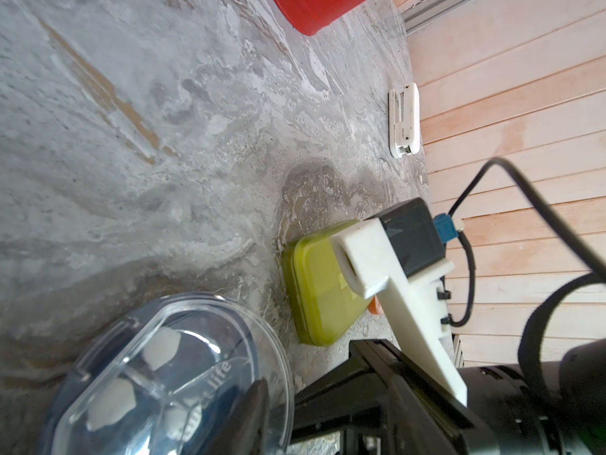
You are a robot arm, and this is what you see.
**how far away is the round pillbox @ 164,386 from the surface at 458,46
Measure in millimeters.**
Looks like 758 millimeters.

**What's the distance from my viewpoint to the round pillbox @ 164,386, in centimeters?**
Around 10.4 centimeters.

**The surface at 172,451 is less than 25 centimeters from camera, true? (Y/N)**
Y

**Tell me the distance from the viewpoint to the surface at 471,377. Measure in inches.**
Its depth is about 5.3 inches.

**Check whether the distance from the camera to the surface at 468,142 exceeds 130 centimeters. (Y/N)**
N

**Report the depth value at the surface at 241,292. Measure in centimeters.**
Somewhere near 15.0 centimeters.

